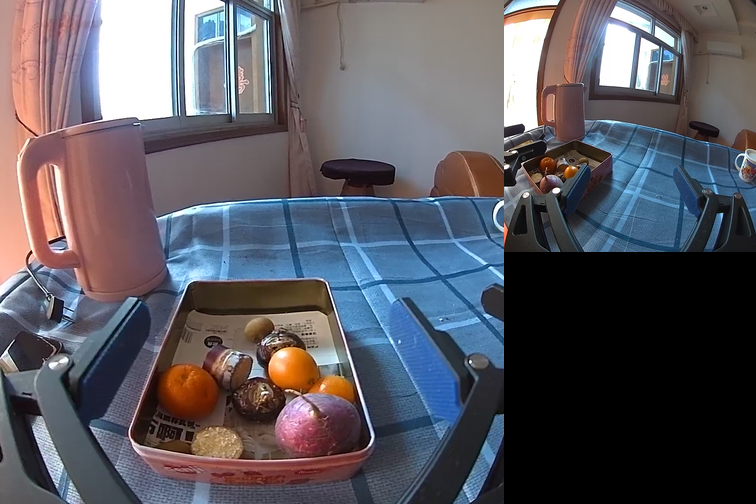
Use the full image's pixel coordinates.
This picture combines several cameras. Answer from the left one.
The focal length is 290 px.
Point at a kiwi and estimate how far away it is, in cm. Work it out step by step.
Location: (259, 328)
Edges: (245, 338), (270, 319)
Size in pixels = sqrt((270 - 245)^2 + (338 - 319)^2) = 31 px
Real size: about 3.0 cm
Distance = focal length * real size / size in pixels = 290 * 3.0 / 31 = 28.1 cm
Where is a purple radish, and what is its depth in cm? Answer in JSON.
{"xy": [318, 425], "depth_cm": 12.6}
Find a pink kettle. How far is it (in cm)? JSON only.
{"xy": [97, 211], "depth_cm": 30.5}
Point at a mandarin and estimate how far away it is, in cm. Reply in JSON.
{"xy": [187, 390], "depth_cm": 17.3}
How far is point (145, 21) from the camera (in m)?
1.100
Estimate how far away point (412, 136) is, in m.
2.247
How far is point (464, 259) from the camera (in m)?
0.399
